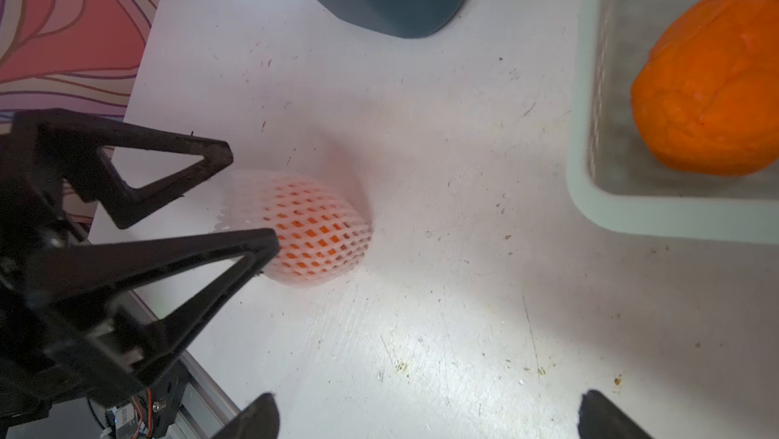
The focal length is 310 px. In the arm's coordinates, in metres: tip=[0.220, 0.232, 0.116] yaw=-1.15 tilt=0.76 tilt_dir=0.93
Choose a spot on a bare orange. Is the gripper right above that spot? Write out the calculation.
Bare orange: at (746, 78)
Spot straight below the gripper: (507, 353)
Offset right in the picture: about 0.101 m
Offset up in the picture: about 0.103 m
Picture right, in the arm's axes = (cos(yaw), sin(yaw)) = (cos(-1.15), sin(-1.15)) = (0.408, -0.913)
Picture up, in the arm's axes = (-sin(yaw), cos(yaw)) = (0.913, 0.408)
Move = offset right * picture right + offset up * picture up = 0.101 * (0.408, -0.913) + 0.103 * (0.913, 0.408) = (0.135, -0.050) m
Target = tip + move = (0.220, 0.232) + (0.135, -0.050) = (0.355, 0.182) m
Length of the move = sqrt(0.135^2 + (-0.050)^2) = 0.144 m
Lined up (within 0.02 m)? 0.144 >= 0.02, so no
